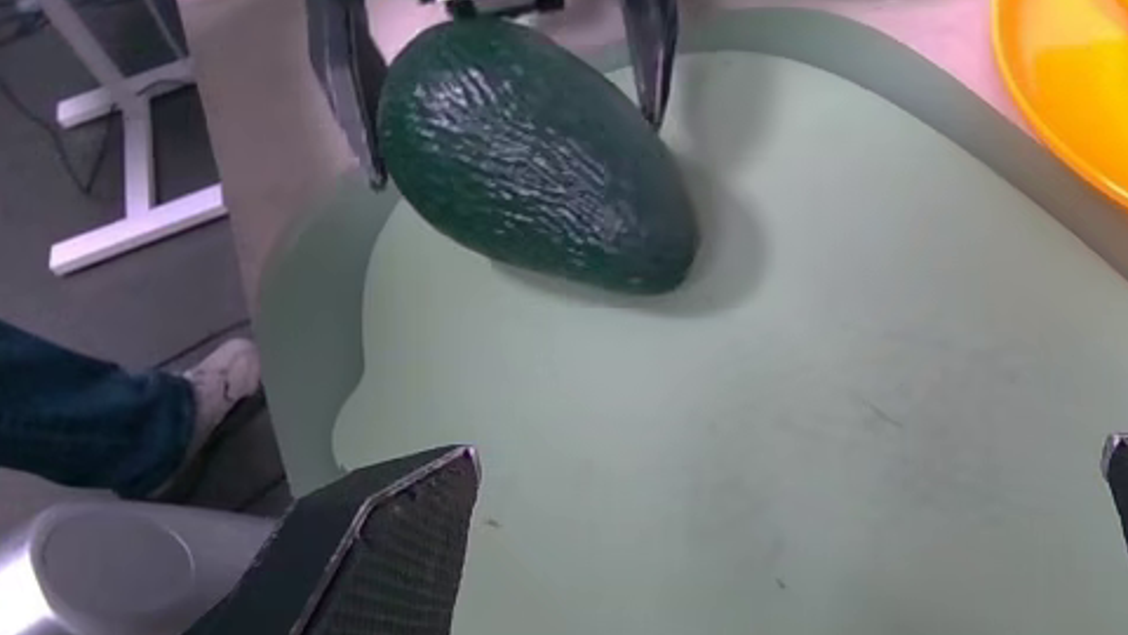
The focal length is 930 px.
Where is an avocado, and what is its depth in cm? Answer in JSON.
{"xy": [511, 139], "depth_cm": 21.5}
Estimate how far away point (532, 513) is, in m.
0.210
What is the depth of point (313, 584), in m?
0.066
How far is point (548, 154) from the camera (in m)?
0.216
